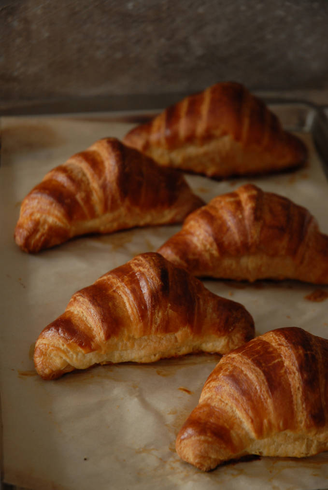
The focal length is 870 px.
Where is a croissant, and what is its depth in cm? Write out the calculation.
Location: (139, 320)
Endpoints: (39, 336), (241, 305)
Span in the image = √((241 − 39)² + (336 − 305)²) = 204 px
True span ≈ 13.0 cm
Depth = focal length × true span / span in the image = 870 × 13.0 / 204 = 55.4 cm
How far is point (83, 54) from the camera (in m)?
0.797
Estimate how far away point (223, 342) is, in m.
0.566
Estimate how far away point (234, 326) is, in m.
0.568
